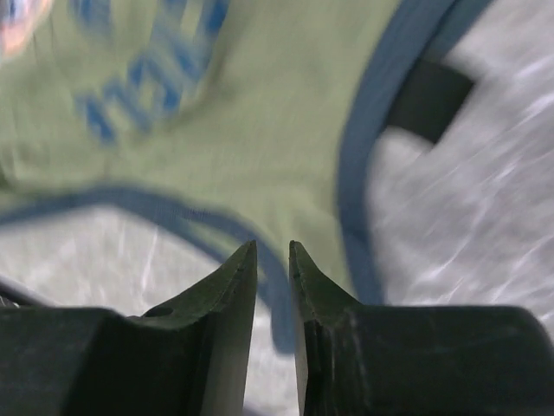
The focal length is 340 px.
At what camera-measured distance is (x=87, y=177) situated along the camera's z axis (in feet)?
0.708

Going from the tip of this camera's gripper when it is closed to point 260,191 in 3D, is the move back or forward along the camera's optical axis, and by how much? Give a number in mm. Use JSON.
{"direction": "forward", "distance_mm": 45}

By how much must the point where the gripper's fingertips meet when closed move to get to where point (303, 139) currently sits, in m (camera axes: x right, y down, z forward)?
(0.015, -0.052, 0.023)

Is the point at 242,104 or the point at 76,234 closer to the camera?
the point at 242,104

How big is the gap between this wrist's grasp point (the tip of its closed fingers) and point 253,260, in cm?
1.2

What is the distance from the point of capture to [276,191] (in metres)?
0.192

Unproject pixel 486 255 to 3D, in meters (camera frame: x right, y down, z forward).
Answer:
(0.110, 0.027, 0.184)

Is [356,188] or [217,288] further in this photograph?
[356,188]

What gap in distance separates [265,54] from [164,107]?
0.062 m

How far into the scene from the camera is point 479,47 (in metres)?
0.137

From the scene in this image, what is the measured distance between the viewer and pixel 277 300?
23.6cm

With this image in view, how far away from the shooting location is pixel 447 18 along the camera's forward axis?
0.440ft

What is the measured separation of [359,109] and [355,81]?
13mm

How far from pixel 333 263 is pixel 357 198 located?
4.9cm

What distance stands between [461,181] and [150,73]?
16.5cm

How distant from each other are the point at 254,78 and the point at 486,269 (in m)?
0.162

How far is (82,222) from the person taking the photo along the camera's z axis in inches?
9.42

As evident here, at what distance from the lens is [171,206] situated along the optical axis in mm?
213

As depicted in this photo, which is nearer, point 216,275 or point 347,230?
point 216,275

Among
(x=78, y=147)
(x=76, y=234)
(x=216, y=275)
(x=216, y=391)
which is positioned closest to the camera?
(x=216, y=391)

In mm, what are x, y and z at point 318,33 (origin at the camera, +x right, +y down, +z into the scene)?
(15, -75, 147)

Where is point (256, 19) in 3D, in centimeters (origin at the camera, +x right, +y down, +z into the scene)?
(-1.2, -8.2, 14.9)

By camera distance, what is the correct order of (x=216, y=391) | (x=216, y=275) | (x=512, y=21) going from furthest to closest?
1. (x=512, y=21)
2. (x=216, y=275)
3. (x=216, y=391)

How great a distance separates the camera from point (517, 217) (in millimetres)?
169

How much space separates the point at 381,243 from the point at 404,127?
0.068 metres

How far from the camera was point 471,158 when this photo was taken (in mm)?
160

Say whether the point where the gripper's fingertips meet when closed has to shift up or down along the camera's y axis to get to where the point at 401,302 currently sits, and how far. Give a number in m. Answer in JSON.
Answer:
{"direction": "down", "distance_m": 0.042}
